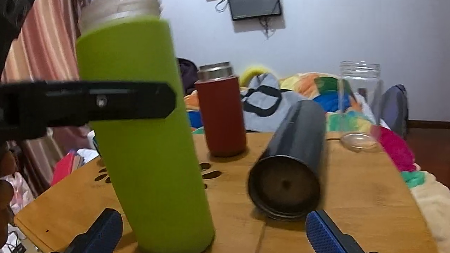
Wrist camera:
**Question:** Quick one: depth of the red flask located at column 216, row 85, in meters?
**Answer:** That's 0.268 meters.

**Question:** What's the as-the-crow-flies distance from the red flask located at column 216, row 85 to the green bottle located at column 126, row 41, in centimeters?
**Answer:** About 18.4 centimeters apart.

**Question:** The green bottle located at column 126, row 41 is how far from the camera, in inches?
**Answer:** It's about 3.6 inches away.

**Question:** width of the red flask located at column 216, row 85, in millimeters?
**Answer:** It's about 56 millimeters across.

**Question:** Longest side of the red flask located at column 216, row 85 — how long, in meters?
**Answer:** I'd put the red flask located at column 216, row 85 at 0.127 meters.

